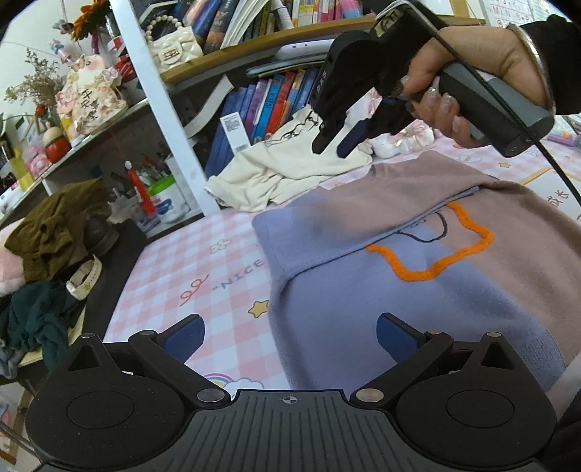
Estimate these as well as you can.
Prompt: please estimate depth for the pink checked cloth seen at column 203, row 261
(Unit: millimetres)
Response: Its depth is about 419 millimetres.

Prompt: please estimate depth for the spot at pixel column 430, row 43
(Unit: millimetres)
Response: Its depth is about 129 millimetres.

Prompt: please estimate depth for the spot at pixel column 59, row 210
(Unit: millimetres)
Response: Its depth is about 394 millimetres.

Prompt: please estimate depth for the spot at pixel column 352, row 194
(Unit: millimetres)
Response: Its depth is about 418 millimetres.

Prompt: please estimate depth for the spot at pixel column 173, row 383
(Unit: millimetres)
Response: Its depth is about 62 millimetres.

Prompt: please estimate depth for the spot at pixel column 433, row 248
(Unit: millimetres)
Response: Its depth is about 263 millimetres.

